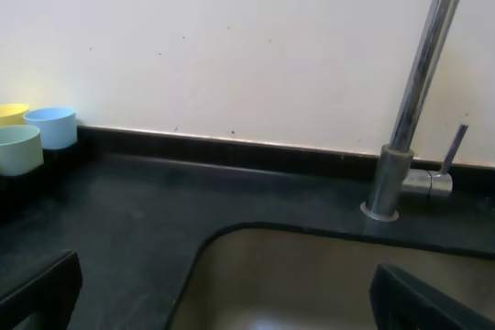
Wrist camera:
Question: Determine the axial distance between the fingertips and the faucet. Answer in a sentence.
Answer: The remaining forward travel before the fingers are even with the faucet is 25.1 centimetres.

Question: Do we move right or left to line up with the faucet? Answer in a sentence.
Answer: With the gripper as reference, the faucet sits to the right.

